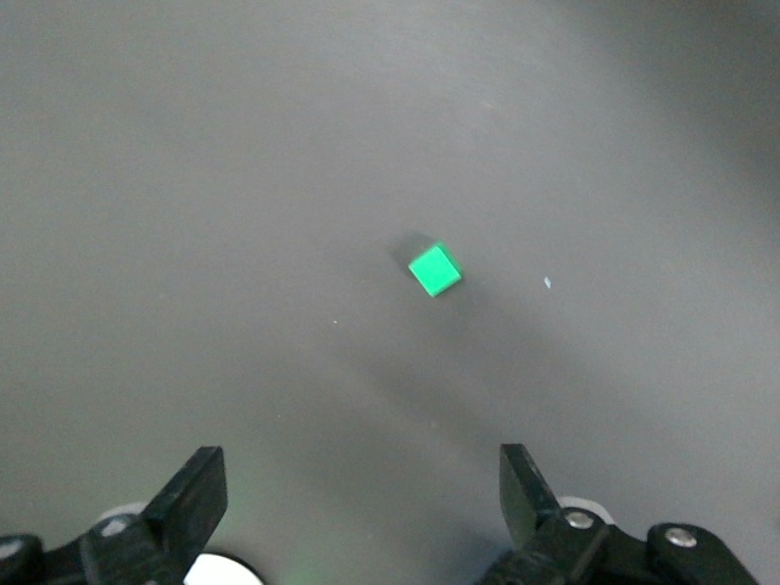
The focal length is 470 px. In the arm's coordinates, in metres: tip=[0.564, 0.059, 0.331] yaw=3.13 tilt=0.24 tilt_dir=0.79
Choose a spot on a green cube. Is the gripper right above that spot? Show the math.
Green cube: at (436, 271)
Going straight down, the gripper lands at: (435, 279)
Error right in the image ≈ 0.001 m
Error up in the image ≈ 0.008 m
Image right, in the arm's axes = (cos(yaw), sin(yaw)) = (cos(3.13), sin(3.13)) = (-1.000, 0.012)
Image up, in the arm's axes = (-sin(yaw), cos(yaw)) = (-0.012, -1.000)
Move = error right × image right + error up × image up = 0.001 × (-1.000, 0.012) + 0.008 × (-0.012, -1.000) = (-0.001, -0.008) m
New position = tip + move = (0.564, 0.059) + (-0.001, -0.008) = (0.563, 0.051) m
Distance to move = √((-0.001)² + (-0.008)²) = 0.008 m
Lined up (within 0.02 m)? 0.008 < 0.02, so yes
